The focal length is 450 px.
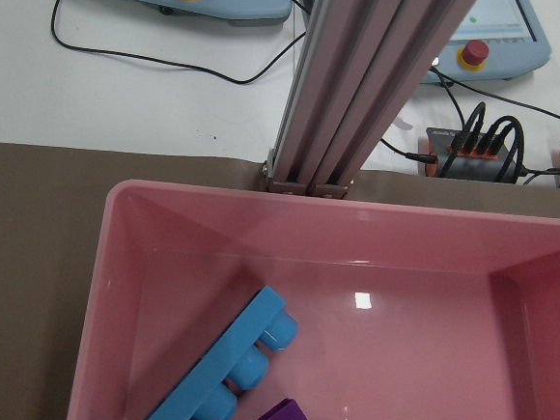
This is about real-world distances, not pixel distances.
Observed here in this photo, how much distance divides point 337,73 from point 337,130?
5.4 cm

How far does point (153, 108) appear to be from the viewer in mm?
509

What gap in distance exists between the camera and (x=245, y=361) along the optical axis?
29.0 centimetres

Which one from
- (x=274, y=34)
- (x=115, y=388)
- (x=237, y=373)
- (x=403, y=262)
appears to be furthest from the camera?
(x=274, y=34)

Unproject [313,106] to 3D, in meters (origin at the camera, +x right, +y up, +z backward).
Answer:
(0.019, 0.059, -0.258)

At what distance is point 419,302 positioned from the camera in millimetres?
354

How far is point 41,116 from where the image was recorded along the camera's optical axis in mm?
484

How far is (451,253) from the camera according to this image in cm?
33.0

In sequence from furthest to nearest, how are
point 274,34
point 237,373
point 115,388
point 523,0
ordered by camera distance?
point 523,0 > point 274,34 > point 237,373 > point 115,388

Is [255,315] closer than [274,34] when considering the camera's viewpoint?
Yes

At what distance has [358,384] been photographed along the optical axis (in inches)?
12.73

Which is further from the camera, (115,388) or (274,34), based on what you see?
(274,34)

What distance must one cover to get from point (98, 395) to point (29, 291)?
0.399 feet

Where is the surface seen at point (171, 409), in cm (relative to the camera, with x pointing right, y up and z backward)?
(-6.6, -12.1, -26.9)

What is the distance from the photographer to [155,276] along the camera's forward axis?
0.33 metres

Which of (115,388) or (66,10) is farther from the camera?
(66,10)

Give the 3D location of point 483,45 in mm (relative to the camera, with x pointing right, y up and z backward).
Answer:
(245, 198, -548)

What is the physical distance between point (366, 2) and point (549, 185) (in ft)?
1.49

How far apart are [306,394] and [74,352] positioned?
163 millimetres

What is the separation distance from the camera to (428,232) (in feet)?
0.97

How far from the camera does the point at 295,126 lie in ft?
0.91

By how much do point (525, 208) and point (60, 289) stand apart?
39.1cm

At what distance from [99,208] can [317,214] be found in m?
0.18
